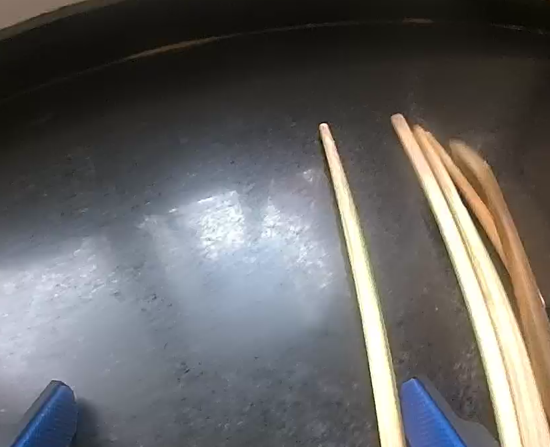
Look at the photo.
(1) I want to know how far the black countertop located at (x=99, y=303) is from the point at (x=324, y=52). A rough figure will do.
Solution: around 0.20 metres
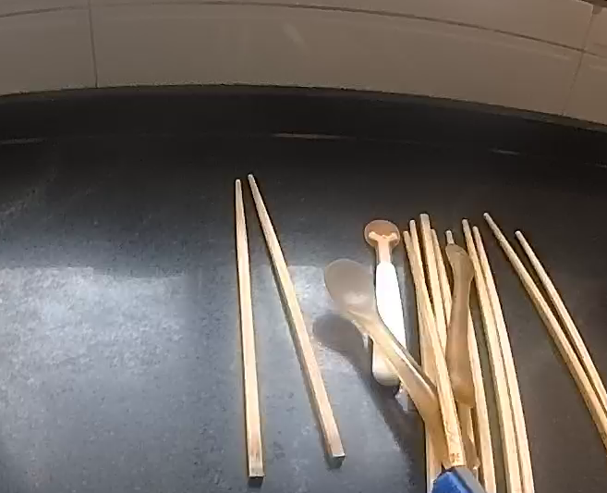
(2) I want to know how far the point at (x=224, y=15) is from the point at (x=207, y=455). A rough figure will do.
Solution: around 0.34 metres
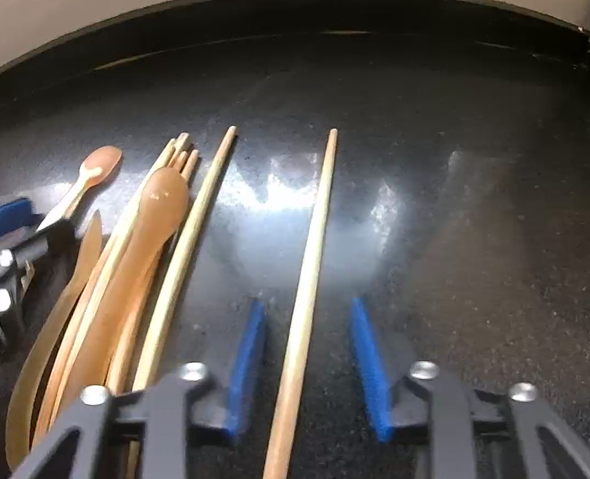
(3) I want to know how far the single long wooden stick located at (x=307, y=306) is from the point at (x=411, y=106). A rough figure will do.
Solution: around 0.14 metres
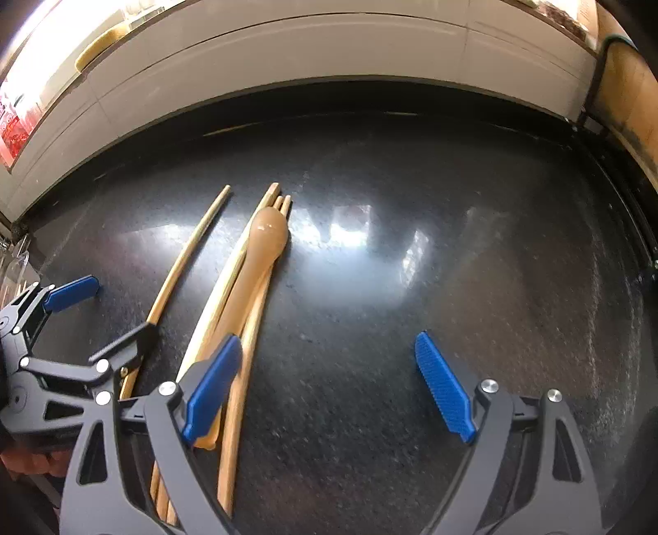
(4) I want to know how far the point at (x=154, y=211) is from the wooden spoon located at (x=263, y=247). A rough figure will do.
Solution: around 0.14 metres
